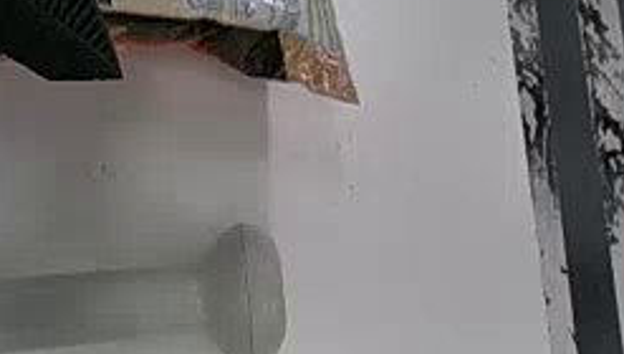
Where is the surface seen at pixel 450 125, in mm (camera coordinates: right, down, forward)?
(114, -42, 454)

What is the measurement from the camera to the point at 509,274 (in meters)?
0.454

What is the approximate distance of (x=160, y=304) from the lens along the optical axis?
0.273 metres

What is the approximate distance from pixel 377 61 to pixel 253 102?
0.122m

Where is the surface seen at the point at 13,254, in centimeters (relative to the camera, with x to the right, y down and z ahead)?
(-13.5, 3.5, 24.6)

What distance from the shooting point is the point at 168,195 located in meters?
0.297

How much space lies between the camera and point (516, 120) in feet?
1.685

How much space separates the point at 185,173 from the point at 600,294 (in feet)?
6.769

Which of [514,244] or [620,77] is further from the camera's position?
[620,77]

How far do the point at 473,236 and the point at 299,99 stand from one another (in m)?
0.184

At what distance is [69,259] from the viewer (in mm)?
260

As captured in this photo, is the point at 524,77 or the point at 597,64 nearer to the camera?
the point at 524,77

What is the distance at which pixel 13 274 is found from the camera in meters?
0.244

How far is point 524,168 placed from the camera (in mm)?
503

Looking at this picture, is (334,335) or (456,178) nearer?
(334,335)

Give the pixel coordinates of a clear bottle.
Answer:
(77,314)

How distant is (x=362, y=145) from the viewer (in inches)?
15.38

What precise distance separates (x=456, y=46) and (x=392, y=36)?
3.05 inches
